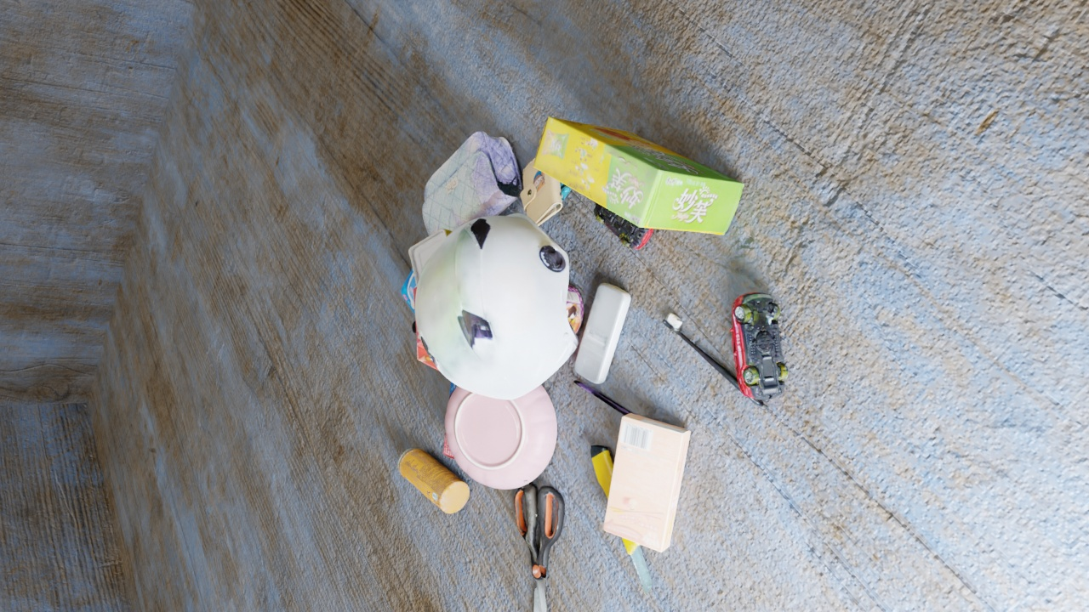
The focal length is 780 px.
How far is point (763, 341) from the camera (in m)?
0.856
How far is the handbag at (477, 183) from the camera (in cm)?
127.6
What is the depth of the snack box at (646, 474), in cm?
98.6
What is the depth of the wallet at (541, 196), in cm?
116.9
